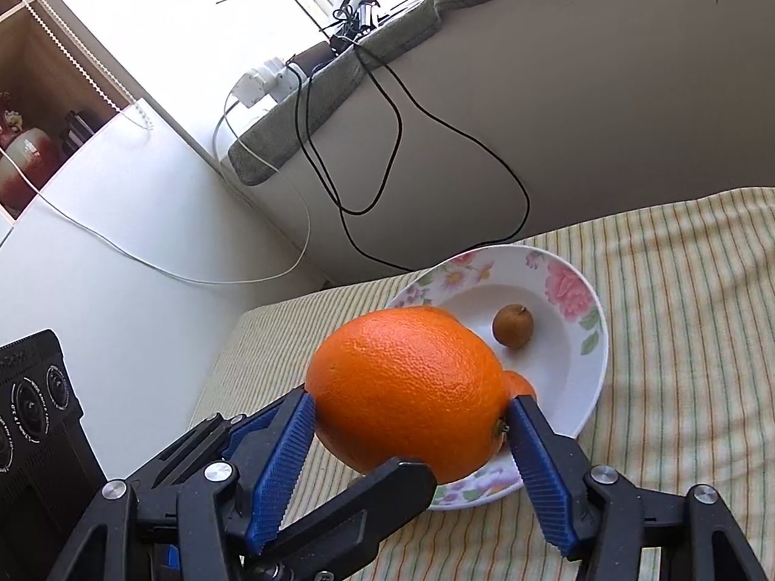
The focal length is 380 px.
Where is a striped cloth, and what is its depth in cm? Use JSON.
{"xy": [697, 403], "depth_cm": 14.3}
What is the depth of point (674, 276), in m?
0.189
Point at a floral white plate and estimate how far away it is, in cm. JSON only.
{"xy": [564, 356], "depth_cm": 19.4}
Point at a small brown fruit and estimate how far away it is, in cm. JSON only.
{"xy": [514, 321], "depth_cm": 21.9}
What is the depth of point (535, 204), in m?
0.471
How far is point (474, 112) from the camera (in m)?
0.390
